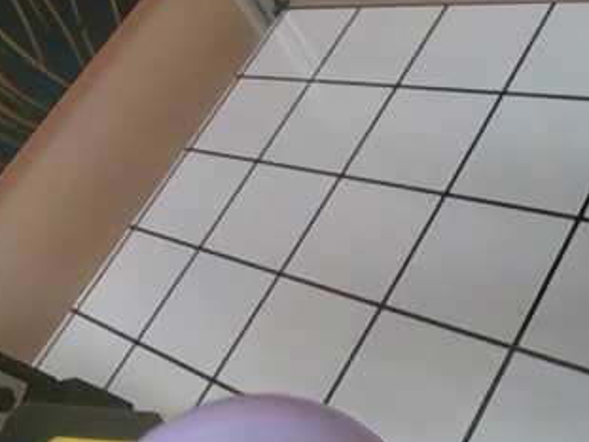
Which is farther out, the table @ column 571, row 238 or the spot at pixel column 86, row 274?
The spot at pixel column 86, row 274.
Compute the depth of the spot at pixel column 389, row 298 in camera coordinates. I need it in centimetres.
53.6cm.
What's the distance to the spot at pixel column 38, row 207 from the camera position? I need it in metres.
0.728m.
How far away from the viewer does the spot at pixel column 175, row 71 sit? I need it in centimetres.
82.2cm.
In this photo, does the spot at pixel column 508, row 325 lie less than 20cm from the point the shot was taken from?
No.
